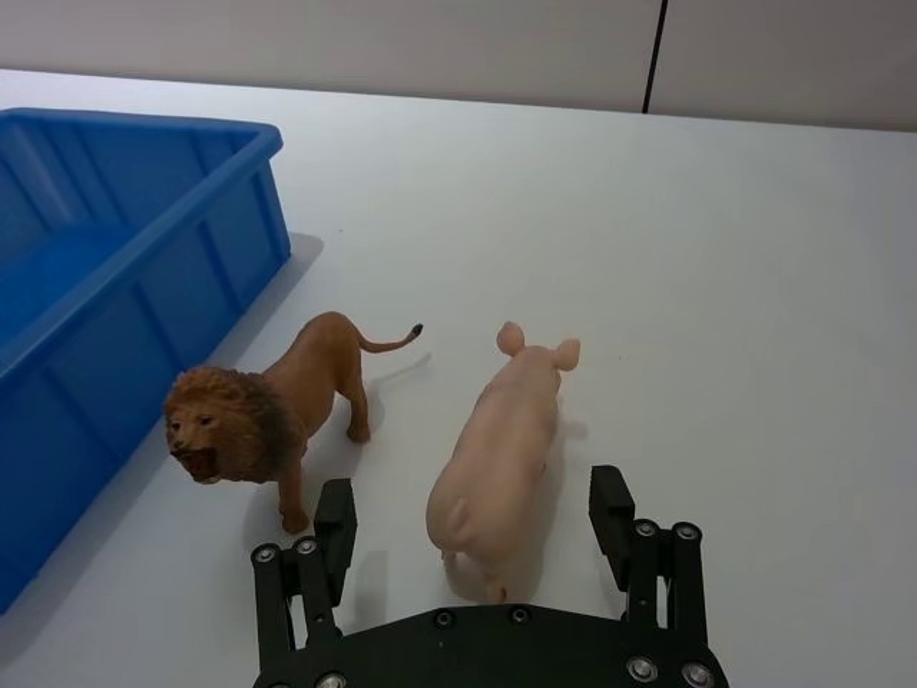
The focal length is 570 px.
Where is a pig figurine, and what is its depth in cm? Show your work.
Location: (503, 432)
Edge pixels: (454, 449), (543, 472)
Span in pixels = √((543 − 454)² + (472 − 449)²) = 92 px
Real span ≈ 3.0 cm
Distance = focal length × real span / span in pixels = 570 × 3.0 / 92 = 18.6 cm
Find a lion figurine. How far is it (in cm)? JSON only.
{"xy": [274, 410], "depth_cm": 16.9}
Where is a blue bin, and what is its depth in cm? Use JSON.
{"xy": [101, 244], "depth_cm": 33.9}
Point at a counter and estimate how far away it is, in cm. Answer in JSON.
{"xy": [761, 258], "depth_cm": 31.1}
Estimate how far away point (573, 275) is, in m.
0.31
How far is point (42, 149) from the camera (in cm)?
32.4
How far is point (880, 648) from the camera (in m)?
0.17
